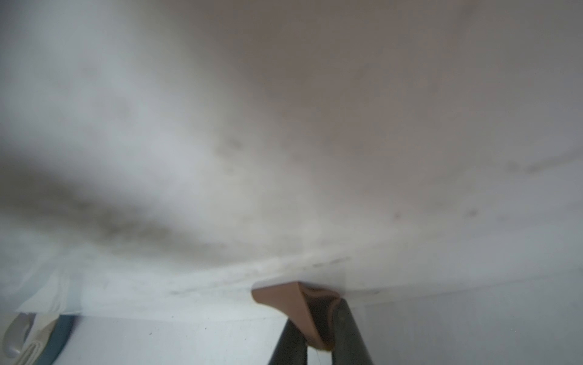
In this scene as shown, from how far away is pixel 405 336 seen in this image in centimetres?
8.8

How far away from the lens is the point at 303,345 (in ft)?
0.24

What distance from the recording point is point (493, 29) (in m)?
0.02

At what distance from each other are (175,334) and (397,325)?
0.498ft

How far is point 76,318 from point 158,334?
0.15m

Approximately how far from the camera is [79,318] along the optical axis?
0.21m

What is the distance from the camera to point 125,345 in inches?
6.58

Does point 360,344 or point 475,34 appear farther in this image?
point 360,344

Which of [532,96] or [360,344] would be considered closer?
[532,96]

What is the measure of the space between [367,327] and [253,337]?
0.221 feet

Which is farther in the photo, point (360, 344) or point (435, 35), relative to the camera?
point (360, 344)

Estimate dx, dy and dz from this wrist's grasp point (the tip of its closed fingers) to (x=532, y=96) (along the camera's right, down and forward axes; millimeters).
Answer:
(29, -62, -69)

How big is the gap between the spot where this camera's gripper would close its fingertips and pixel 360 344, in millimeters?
36

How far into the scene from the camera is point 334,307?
0.273ft

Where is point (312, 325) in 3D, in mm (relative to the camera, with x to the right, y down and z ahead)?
(3, 47, 76)

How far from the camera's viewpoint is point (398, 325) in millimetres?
93

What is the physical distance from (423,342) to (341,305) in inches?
1.46

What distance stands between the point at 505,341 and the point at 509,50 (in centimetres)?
10.0

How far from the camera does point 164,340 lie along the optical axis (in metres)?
0.15

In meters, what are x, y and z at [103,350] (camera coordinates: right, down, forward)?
(-0.178, 0.130, 0.177)

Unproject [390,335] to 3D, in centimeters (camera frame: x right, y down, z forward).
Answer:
(3.8, 6.1, 9.1)

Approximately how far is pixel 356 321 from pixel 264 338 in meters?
0.05

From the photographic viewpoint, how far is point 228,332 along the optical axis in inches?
5.05
